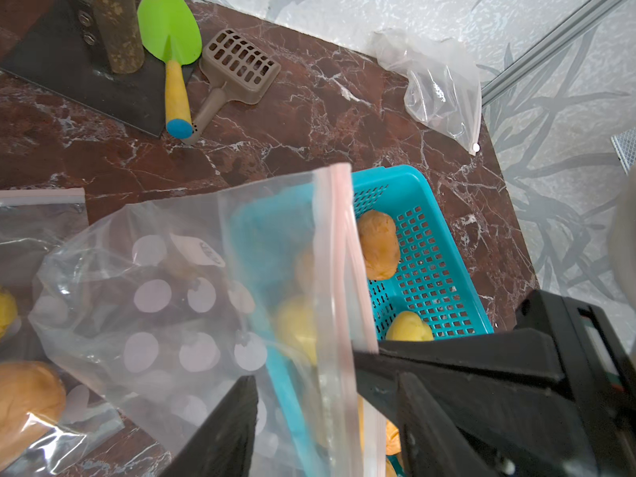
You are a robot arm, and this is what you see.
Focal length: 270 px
Starting at the middle of the photo, does the path to the bag seen at x=33, y=419 head towards or away from the left border? towards
Turning the camera which way, left or right, would succeed in moving the teal basket seen at x=430, y=287 toward the centre of the frame? right
